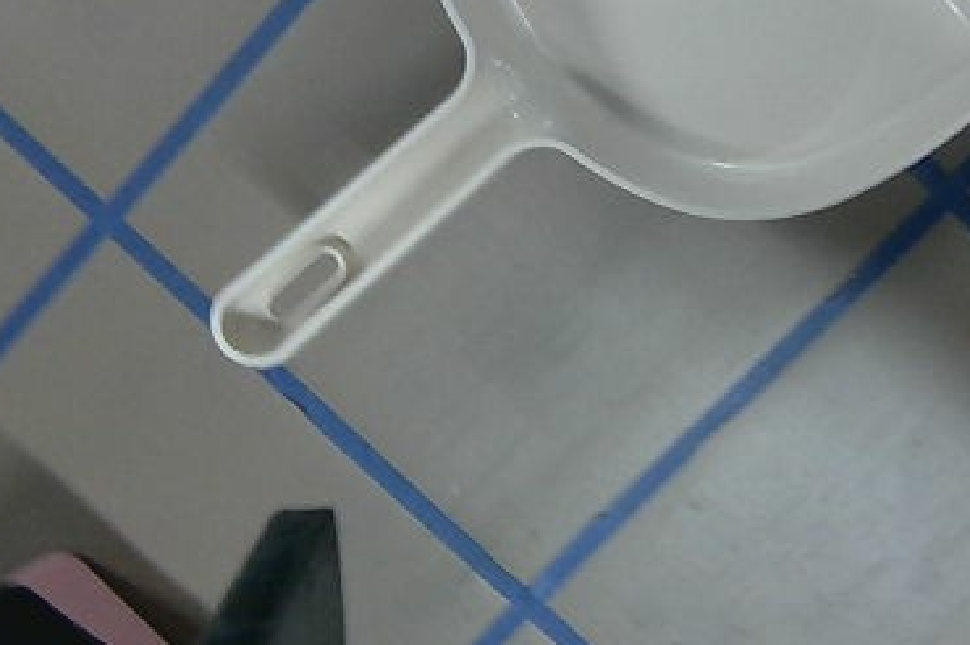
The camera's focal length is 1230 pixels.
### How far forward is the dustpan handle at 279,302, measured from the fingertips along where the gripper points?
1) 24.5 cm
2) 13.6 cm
1) 24.5 cm

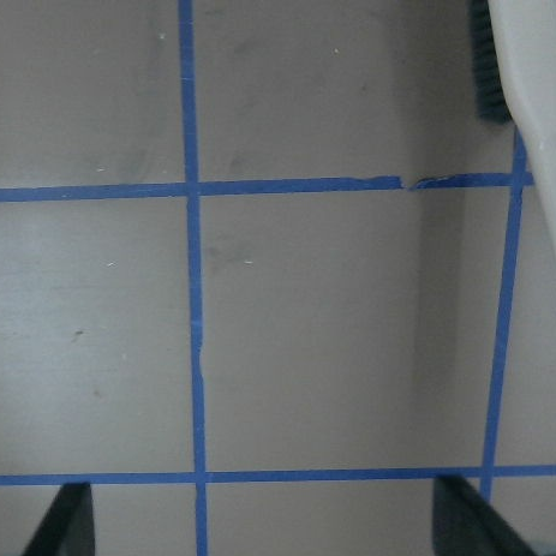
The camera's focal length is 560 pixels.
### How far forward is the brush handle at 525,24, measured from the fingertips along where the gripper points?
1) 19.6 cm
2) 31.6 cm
1) 19.6 cm

